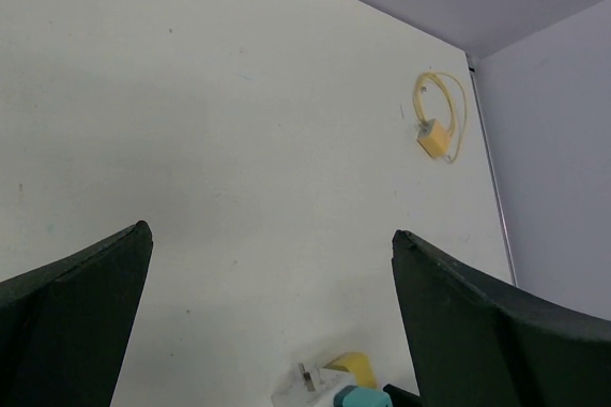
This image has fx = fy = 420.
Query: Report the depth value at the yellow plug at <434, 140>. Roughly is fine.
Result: about 62 centimetres
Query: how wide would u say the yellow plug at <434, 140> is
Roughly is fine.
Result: about 6 centimetres
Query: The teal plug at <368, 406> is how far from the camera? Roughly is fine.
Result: about 34 centimetres
